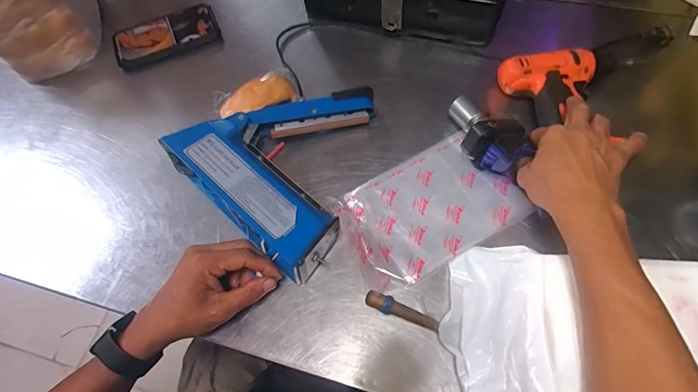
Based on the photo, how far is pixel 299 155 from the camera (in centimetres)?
50.6

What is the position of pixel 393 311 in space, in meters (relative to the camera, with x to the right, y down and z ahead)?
(0.047, 0.120, 0.388)

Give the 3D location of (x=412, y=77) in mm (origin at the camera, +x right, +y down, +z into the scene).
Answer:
(95, -176, 557)

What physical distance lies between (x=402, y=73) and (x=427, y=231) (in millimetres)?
262

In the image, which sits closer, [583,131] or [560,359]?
[560,359]

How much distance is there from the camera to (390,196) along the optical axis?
457mm

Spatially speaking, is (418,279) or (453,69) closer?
(418,279)

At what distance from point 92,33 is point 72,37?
34 mm

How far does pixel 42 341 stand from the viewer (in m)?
1.30

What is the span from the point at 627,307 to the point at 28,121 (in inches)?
31.29

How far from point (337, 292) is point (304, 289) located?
37 millimetres

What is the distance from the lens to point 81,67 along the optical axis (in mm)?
625

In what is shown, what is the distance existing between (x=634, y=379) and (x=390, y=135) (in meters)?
0.35

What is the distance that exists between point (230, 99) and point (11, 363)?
1.45 metres

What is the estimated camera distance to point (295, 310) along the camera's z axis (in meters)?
0.41

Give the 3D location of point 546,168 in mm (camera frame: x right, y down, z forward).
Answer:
(197, -27, 375)

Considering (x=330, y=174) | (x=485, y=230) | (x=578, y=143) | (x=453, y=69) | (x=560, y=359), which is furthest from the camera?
(x=453, y=69)

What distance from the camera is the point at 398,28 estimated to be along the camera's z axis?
56.2 centimetres

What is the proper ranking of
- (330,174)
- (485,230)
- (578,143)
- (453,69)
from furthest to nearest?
(453,69) → (330,174) → (485,230) → (578,143)

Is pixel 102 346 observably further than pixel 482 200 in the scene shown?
No

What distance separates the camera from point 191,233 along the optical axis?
0.47 meters

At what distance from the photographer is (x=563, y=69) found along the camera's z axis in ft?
1.57

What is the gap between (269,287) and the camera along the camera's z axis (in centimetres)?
39.7
